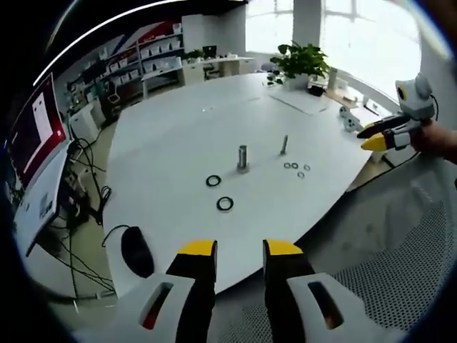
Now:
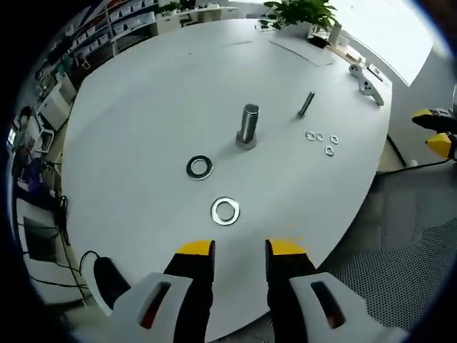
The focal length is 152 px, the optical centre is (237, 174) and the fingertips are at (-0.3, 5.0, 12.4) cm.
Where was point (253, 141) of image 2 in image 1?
[247, 168]
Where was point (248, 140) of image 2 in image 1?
[244, 167]
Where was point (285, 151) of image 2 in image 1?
[268, 174]
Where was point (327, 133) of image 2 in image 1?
[301, 163]
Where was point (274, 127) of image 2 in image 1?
[263, 160]
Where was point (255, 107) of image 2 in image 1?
[244, 147]
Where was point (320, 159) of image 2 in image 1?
[294, 180]
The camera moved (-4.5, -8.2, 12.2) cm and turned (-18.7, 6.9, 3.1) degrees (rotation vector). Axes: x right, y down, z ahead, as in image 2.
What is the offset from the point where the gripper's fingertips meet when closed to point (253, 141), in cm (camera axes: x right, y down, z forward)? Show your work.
Same point in image 1: (247, 168)
Lens distortion: small
Corrected for the turn = (247, 168) rotated by (18.7, -6.9, -3.1) degrees = (227, 116)
Disparity in x = 227 − 253 = -26 px
Pixels from centre = 227 − 237 = -10 px
Depth = (focal length × move right − pixels from centre × move ahead) / disparity = (152 × (-4.5) − (-10) × 12.2) / (-26) = (-684 − (-122)) / (-26) = -562 / (-26) = 21.6 cm
Right of the camera = (x − centre x) × depth / focal length = (253 − 237) × 21.6 / 152 = 2.3 cm
Down from the camera = (y − centre y) × depth / focal length = (141 − 174) × 21.6 / 152 = -4.7 cm
From the fingertips = (right, down, depth) − fingertips = (2.3, -4.7, 21.6) − (-0.3, 5.0, 12.4) = (2.6, -9.7, 9.2) cm
Would closing now pinch that exact spot? no
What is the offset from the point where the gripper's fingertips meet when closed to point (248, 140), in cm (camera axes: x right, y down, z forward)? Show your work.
Same point in image 1: (244, 167)
Lens distortion: small
Corrected for the turn = (244, 167) rotated by (18.7, -6.9, -3.1) degrees = (224, 115)
Disparity in y = 115 − 140 = -25 px
Pixels from centre = 115 − 174 = -59 px
Depth = (focal length × move down − pixels from centre × move ahead) / disparity = (152 × (-8.2) − (-59) × 12.2) / (-25) = (-1246.4 − (-719.8)) / (-25) = -526.6 / (-25) = 21.1 cm
Right of the camera = (x − centre x) × depth / focal length = (248 − 237) × 21.1 / 152 = 1.5 cm
Down from the camera = (y − centre y) × depth / focal length = (140 − 174) × 21.1 / 152 = -4.7 cm
From the fingertips = (right, down, depth) − fingertips = (1.5, -4.7, 21.1) − (-0.3, 5.0, 12.4) = (1.8, -9.7, 8.7) cm
Would closing now pinch that exact spot? no
